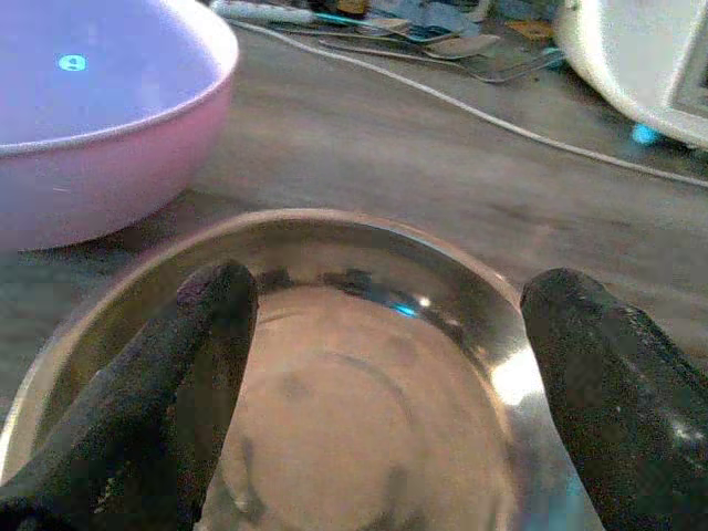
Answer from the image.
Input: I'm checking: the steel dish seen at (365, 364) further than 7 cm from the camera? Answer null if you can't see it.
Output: yes
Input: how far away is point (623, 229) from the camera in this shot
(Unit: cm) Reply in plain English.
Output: The range from the camera to point (623, 229) is 22.7 cm.
